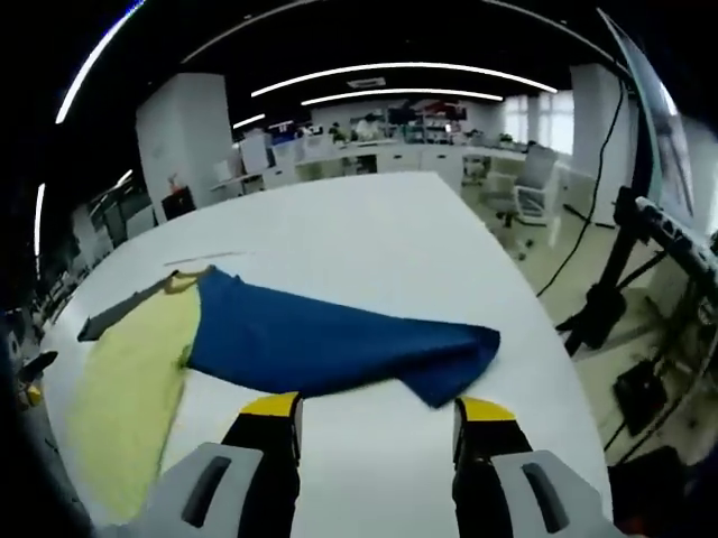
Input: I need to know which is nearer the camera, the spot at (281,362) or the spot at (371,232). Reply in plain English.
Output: That's the spot at (281,362).
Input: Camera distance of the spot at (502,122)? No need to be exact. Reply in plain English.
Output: Around 369 centimeters.
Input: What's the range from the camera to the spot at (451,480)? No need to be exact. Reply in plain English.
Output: Around 11 centimeters.
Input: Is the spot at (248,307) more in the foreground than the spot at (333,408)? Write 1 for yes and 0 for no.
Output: 0
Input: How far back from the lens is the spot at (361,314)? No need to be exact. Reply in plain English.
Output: Depth: 24 centimeters.
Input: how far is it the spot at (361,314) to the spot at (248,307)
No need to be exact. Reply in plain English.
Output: Somewhere around 14 centimeters.
